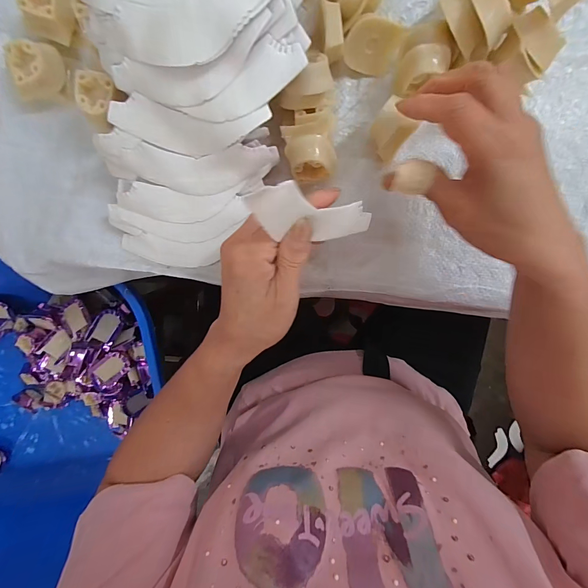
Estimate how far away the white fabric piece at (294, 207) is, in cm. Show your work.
Endpoints: (251, 214), (371, 214)
True span ≈ 7.6 cm
Apparent span = 371 - 251 = 120 px
Focal length ≈ 330 px
Distance = focal length × true span / apparent span = 330 × 7.6 / 120 = 20.9 cm
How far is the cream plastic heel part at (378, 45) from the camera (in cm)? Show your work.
Endpoints: (384, 17), (359, 73)
True span ≈ 5.0 cm
Apparent span = √((384 - 359)² + (73 - 17)²) = 61 px
Distance = focal length × true span / apparent span = 330 × 5.0 / 61 = 27.0 cm
